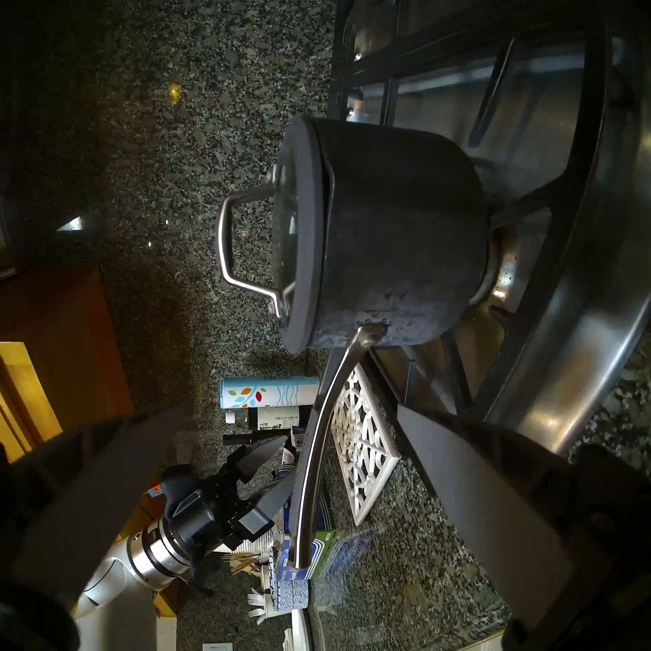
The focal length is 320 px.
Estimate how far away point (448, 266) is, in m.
0.159
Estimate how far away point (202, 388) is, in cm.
81.3
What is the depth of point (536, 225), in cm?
14.6
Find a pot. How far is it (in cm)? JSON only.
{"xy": [398, 237], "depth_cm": 14.8}
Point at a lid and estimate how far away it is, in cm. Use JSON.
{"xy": [304, 226], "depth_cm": 14.8}
